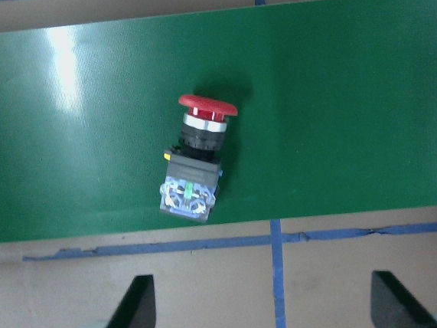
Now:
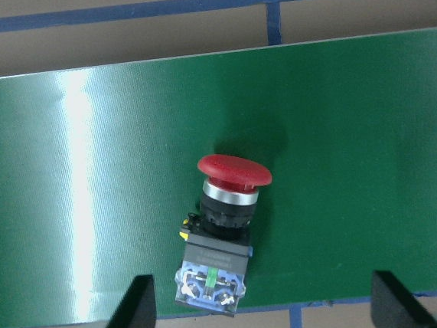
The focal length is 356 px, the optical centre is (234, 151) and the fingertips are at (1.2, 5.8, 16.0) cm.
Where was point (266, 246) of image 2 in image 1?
[235, 174]
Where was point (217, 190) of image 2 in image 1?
[193, 119]
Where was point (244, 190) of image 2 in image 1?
[215, 119]
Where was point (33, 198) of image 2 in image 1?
[34, 134]
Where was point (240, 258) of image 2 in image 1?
[211, 174]
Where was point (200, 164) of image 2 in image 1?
[181, 99]
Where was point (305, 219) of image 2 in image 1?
[268, 152]
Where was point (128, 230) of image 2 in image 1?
[123, 160]
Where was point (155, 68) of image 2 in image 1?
[148, 24]
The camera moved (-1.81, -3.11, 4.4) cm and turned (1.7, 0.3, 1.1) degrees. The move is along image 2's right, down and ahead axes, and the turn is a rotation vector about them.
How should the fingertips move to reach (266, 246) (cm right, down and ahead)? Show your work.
Same point in image 1: (235, 174)
Lens distortion: small
Without the rotation = (235, 174) rotated by (-1.7, -0.3, -1.1) degrees = (234, 185)
Parallax in y = 185 - 246 = -61 px
Pixels from centre = 185 - 151 = 34 px
Depth = (focal length * move down - pixels from centre * move ahead) / parallax = (356 * (-3.11) - 34 * 4.4) / (-61) = (-1107.16 - 149.6) / (-61) = -1256.76 / (-61) = 20.6 cm
Right of the camera = (x - centre x) * depth / focal length = (266 - 234) * 20.6 / 356 = 1.9 cm
Down from the camera = (y - centre y) * depth / focal length = (246 - 151) * 20.6 / 356 = 5.5 cm
Offset = (right, down, depth) - fingertips = (1.9, 5.5, 20.6) - (1.2, 5.8, 16.0) = (0.7, -0.3, 4.6) cm
Would closing now pinch that exact spot? no
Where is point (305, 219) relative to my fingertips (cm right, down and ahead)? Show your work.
Same point in image 1: (268, 152)
Lens distortion: small
Without the rotation = (268, 152) rotated by (-1.7, -0.3, -1.1) degrees = (266, 162)
Parallax in y = 162 - 219 = -57 px
Pixels from centre = 162 - 151 = 11 px
Depth = (focal length * move down - pixels from centre * move ahead) / parallax = (356 * (-3.11) - 11 * 4.4) / (-57) = (-1107.16 - 48.4) / (-57) = -1155.56 / (-57) = 20.3 cm
Right of the camera = (x - centre x) * depth / focal length = (305 - 234) * 20.3 / 356 = 4.0 cm
Down from the camera = (y - centre y) * depth / focal length = (219 - 151) * 20.3 / 356 = 3.9 cm
Offset = (right, down, depth) - fingertips = (4.0, 3.9, 20.3) - (1.2, 5.8, 16.0) = (2.8, -1.9, 4.3) cm
Would closing now pinch that exact spot? no
